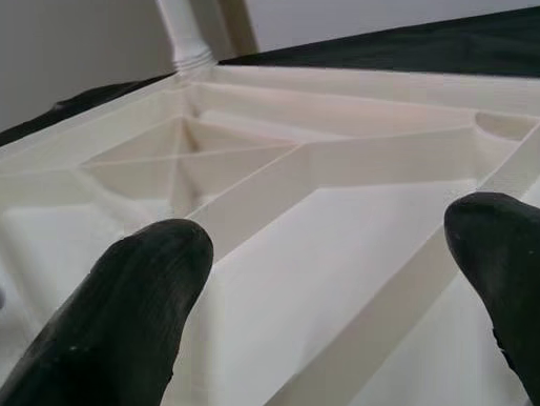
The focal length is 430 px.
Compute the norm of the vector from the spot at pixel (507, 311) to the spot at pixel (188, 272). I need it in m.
0.062 m.
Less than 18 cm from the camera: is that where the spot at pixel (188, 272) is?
Yes.
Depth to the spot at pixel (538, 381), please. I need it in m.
0.070 m.
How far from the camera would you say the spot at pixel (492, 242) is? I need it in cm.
8.1 cm.
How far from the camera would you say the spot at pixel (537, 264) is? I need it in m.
0.067 m.
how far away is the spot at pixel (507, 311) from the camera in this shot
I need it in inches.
3.1 in.
